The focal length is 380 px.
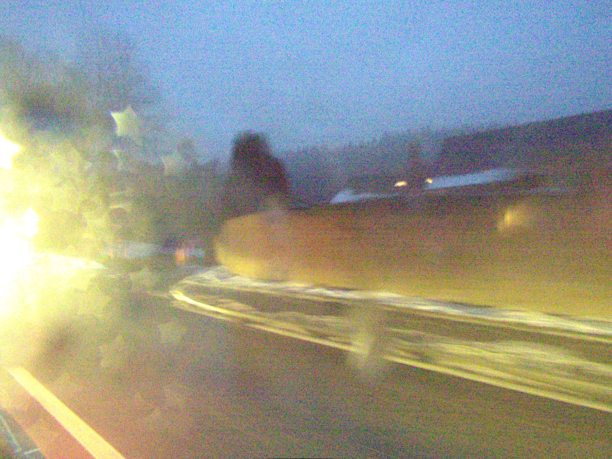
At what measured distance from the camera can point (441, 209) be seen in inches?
261

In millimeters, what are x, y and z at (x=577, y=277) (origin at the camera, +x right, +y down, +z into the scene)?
(3836, 654, 5424)

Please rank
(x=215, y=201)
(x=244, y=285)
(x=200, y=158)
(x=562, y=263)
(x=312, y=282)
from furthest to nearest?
1. (x=200, y=158)
2. (x=215, y=201)
3. (x=244, y=285)
4. (x=312, y=282)
5. (x=562, y=263)

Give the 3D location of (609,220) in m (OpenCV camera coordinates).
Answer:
(4.07, -0.12, 5.15)

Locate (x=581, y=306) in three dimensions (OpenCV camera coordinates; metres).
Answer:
(3.86, 1.05, 5.38)

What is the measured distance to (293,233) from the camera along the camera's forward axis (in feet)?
29.7

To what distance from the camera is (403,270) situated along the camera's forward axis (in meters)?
7.20

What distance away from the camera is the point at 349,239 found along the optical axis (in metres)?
8.02

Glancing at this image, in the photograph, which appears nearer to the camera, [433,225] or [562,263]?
[562,263]

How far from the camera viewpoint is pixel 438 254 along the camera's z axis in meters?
6.74

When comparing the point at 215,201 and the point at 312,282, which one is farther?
the point at 215,201

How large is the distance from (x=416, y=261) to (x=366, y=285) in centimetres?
122

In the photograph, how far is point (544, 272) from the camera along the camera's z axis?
5.66 metres

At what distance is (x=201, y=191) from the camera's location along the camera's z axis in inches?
2456

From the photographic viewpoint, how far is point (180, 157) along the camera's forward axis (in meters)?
72.1

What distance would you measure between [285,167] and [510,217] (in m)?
15.6

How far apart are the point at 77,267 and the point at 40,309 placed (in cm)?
664

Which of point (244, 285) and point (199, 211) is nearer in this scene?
point (244, 285)

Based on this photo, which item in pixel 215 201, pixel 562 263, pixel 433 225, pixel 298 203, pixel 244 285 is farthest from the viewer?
pixel 215 201

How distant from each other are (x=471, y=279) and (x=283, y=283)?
410cm

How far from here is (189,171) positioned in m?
71.1

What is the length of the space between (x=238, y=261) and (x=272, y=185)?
830cm

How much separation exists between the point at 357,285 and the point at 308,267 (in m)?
1.39
